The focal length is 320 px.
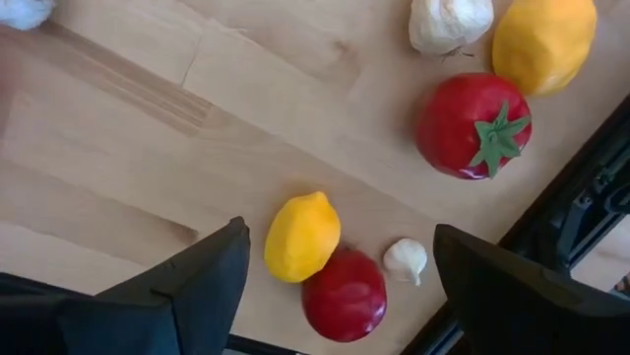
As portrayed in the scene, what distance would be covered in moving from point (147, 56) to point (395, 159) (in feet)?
0.593

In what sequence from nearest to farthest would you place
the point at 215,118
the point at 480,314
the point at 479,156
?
1. the point at 480,314
2. the point at 479,156
3. the point at 215,118

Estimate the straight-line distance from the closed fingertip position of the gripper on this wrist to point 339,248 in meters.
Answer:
0.165

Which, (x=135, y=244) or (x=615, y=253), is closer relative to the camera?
(x=135, y=244)

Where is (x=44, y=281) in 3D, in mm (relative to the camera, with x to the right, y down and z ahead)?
(-205, 77, 238)

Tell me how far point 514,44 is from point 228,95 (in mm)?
182

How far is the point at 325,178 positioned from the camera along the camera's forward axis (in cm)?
24.2

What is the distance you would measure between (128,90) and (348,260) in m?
0.189

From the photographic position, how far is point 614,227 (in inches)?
11.89

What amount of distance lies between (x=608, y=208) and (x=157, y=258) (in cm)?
37.0

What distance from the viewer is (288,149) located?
228 millimetres

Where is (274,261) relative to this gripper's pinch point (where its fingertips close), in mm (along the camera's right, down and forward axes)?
(-40, 39, 115)

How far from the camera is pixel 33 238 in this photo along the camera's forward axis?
22.3 cm

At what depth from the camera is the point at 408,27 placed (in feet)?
0.679

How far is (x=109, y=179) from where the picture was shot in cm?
21.5

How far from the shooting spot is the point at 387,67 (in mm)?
216

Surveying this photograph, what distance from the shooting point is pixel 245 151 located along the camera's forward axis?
0.733 ft

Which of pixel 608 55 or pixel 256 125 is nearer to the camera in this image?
pixel 256 125

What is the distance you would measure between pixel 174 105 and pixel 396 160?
0.161 meters

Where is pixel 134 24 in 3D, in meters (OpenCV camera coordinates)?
(-0.104, -0.089, 0.181)

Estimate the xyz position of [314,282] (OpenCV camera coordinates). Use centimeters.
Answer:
(-0.1, 7.7, 23.7)

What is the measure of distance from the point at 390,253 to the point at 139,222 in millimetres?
199

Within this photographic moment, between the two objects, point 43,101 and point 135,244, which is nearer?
point 43,101

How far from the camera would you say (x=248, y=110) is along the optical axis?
0.212 meters

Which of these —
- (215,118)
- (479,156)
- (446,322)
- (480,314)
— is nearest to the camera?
(480,314)

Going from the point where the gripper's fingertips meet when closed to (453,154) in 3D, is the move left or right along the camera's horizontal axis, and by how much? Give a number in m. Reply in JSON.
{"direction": "right", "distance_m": 0.073}

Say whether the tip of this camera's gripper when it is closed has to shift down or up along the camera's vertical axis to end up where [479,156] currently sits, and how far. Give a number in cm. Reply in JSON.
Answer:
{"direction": "up", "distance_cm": 3.2}
